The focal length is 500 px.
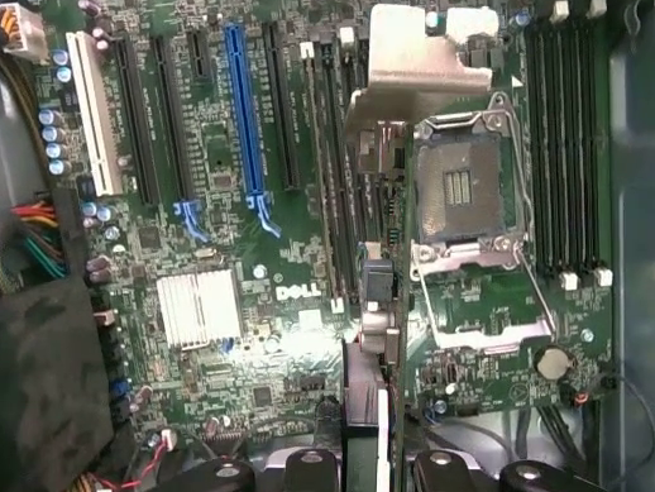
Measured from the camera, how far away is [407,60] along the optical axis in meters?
0.099

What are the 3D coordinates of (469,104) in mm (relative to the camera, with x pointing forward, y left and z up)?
(281, -80, 80)

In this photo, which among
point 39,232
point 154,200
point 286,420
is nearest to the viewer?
point 39,232

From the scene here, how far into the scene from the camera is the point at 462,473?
9.8cm

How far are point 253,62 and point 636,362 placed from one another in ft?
0.913

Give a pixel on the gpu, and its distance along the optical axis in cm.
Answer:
(364, 435), 12.8 cm

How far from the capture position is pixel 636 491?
0.958 ft

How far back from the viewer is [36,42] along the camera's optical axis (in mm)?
269

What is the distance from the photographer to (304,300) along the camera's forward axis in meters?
0.299

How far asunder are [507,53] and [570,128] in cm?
5.5

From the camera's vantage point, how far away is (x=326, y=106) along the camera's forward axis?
0.281 meters

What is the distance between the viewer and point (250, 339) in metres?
0.302

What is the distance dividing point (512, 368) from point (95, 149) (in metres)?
0.275

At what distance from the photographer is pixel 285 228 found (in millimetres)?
292

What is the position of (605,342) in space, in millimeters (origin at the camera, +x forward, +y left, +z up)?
(301, -173, -60)

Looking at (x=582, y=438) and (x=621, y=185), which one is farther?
(x=582, y=438)

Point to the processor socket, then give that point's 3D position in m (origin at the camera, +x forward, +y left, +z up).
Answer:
(464, 190), at (0.288, -0.080, 0.032)

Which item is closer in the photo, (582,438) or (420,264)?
(420,264)

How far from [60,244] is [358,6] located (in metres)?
0.209
